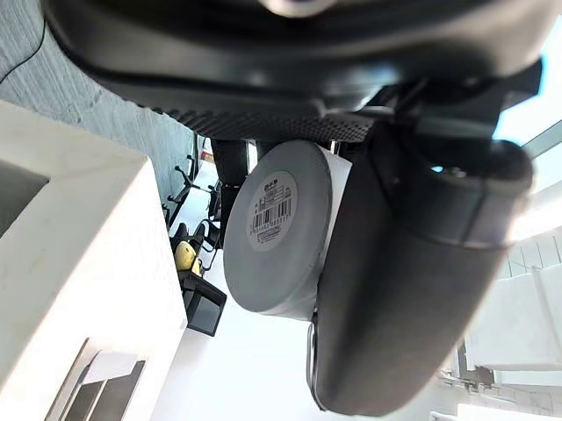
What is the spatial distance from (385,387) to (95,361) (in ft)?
1.001

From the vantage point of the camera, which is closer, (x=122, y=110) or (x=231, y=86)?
(x=231, y=86)

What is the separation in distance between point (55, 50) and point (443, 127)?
4.885 ft

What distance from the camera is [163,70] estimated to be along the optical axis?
44mm

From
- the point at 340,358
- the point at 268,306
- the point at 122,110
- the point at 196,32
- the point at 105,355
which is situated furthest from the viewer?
the point at 122,110

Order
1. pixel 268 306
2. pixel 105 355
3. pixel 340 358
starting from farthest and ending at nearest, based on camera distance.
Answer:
pixel 105 355, pixel 268 306, pixel 340 358

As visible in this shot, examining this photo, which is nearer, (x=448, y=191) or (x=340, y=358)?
(x=448, y=191)

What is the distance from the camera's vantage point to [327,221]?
0.073 m

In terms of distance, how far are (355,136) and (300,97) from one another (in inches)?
2.28

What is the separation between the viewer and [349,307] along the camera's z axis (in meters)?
0.055

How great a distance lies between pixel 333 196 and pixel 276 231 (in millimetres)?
25

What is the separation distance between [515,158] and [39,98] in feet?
4.829

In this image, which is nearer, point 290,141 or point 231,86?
point 231,86

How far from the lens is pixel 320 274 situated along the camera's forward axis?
0.241ft

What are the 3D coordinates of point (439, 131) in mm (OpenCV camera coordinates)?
(25, -16, 45)

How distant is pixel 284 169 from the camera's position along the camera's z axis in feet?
0.318

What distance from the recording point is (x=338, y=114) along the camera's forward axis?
0.063m

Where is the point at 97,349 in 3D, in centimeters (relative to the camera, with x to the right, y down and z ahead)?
(-19.2, 12.5, 25.5)

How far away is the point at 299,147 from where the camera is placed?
0.313 feet

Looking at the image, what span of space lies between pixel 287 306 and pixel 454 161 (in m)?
0.058

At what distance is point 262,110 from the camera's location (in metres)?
0.053

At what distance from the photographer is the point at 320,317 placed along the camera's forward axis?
2.74 inches

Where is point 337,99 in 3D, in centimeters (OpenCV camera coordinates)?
(0.8, -2.3, 4.8)
